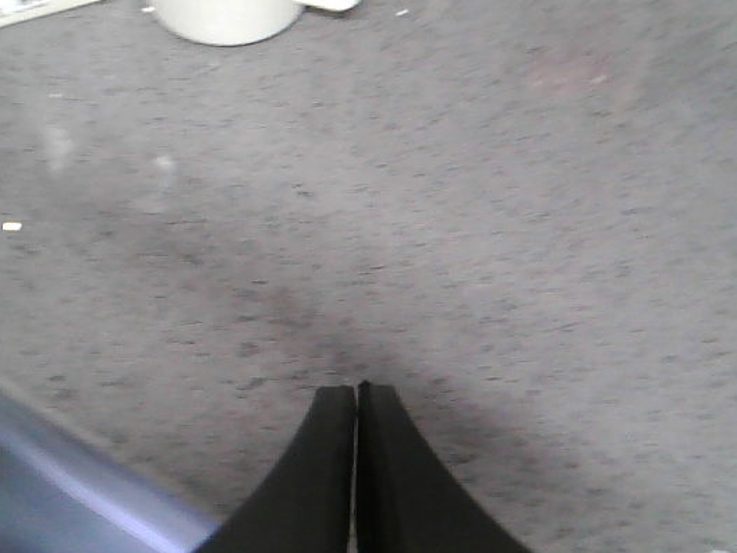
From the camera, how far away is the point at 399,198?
0.905 ft

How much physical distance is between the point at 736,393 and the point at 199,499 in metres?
0.188

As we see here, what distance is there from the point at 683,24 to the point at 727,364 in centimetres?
18.4

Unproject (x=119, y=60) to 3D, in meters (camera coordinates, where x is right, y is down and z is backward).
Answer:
(-0.109, -0.095, -0.299)

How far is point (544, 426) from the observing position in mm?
232

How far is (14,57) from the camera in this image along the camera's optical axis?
293 mm

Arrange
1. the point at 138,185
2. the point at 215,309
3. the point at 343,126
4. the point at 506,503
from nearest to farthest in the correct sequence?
1. the point at 506,503
2. the point at 215,309
3. the point at 138,185
4. the point at 343,126

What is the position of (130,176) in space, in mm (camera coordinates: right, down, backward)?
(-94, -39, -268)

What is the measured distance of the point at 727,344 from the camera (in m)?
0.258

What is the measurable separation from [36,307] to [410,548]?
0.207m

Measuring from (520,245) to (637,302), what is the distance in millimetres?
48

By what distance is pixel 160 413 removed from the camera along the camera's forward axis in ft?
0.725

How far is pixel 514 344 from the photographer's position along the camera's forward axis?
0.247m

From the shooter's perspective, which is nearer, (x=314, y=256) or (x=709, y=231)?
(x=314, y=256)

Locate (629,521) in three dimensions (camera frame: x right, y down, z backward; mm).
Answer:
(81, 77, -219)

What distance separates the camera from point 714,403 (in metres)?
0.244

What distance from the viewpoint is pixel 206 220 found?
262mm

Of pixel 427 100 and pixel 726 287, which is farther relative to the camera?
pixel 427 100

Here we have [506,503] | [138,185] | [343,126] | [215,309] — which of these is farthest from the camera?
[343,126]

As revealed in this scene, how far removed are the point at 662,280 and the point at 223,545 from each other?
237 mm

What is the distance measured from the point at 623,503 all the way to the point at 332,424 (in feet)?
0.523

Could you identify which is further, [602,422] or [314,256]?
[314,256]

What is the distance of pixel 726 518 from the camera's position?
0.224 meters
